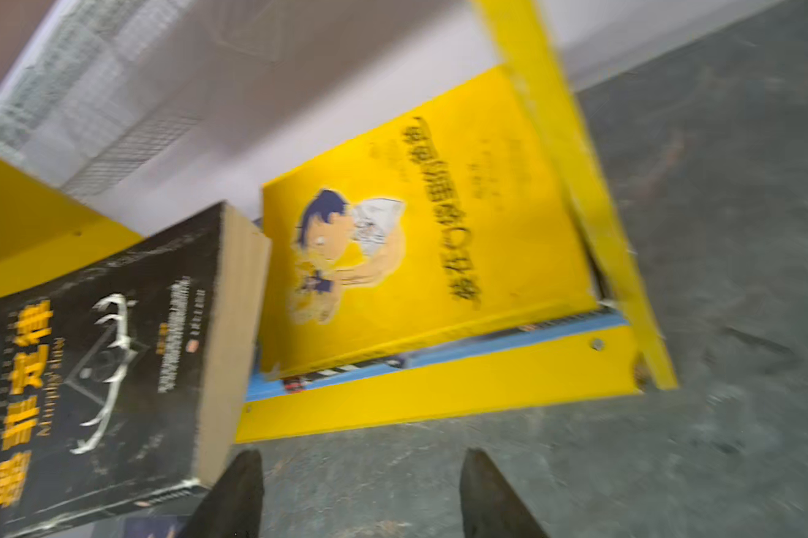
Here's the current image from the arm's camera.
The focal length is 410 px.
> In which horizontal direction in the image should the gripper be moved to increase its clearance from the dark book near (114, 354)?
Right.
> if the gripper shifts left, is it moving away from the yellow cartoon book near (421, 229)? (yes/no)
Yes.
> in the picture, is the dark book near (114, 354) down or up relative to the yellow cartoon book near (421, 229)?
Down.
